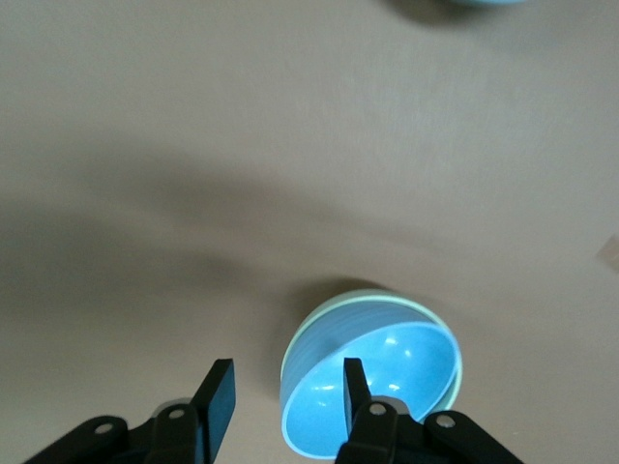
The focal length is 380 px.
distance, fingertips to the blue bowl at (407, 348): 6in
